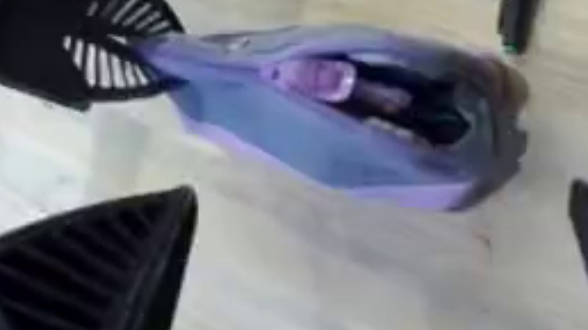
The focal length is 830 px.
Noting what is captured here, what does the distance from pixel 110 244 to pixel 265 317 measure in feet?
1.12

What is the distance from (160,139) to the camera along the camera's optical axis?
580 mm

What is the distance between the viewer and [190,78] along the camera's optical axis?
0.43 metres

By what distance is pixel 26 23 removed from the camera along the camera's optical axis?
1.443 ft

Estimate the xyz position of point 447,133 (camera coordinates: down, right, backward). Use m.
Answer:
(-0.015, 0.072, -0.385)

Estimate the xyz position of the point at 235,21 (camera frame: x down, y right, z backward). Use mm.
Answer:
(-95, -37, -550)

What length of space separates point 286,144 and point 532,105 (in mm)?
125

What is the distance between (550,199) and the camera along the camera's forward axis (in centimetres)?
39.2

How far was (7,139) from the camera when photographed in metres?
0.70

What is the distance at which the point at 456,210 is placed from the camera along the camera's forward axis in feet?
1.39

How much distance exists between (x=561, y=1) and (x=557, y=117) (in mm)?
60

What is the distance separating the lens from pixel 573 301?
0.38 meters

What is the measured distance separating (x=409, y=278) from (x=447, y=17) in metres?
0.14

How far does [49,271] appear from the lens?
0.16 metres

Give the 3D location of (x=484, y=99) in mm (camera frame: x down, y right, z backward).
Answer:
(-31, 90, -385)

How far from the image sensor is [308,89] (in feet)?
1.21

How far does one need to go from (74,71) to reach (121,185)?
0.16m
